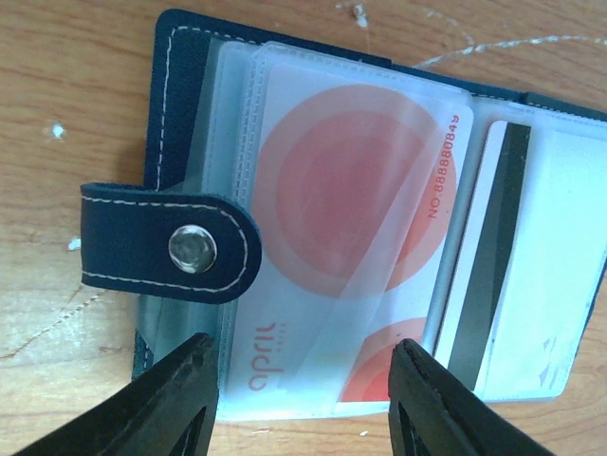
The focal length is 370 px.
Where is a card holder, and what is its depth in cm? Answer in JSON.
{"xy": [346, 156], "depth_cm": 8.8}
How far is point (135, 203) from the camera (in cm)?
7.2
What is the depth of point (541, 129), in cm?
10.3
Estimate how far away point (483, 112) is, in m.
0.10
